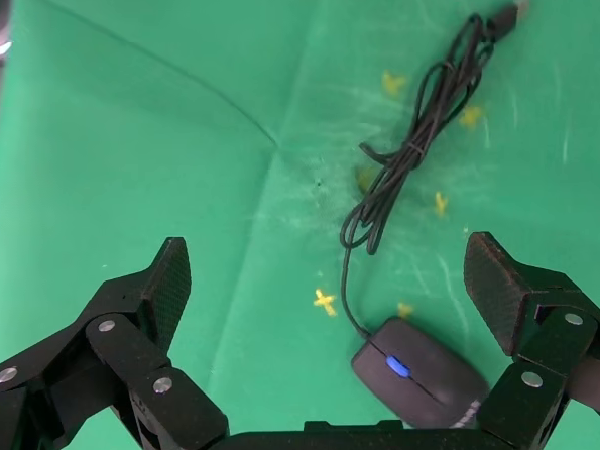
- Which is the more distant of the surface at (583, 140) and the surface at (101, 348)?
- the surface at (583, 140)
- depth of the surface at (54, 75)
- 24.8 cm
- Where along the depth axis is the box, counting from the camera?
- I don't see any box in this image.
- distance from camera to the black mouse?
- 30.8 cm
